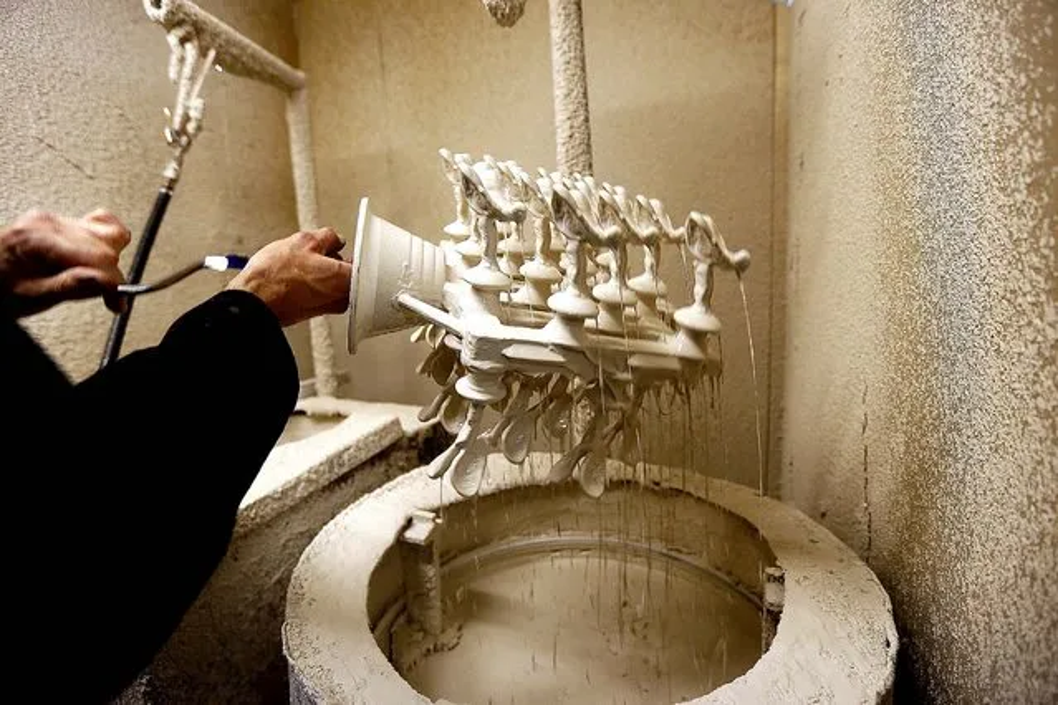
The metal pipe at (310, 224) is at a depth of 122.1 centimeters.
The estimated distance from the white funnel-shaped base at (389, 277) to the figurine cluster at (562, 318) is 14.0 centimeters.
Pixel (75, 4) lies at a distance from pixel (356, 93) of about 47.4 centimeters.
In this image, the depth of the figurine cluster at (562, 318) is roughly 51.6 centimeters.
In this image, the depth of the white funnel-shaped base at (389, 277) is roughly 54.6 centimeters.
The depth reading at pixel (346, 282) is 54.6 centimeters.
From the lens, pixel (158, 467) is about 44.4 centimeters away.
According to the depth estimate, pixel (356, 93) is 132.1 centimeters from the camera.
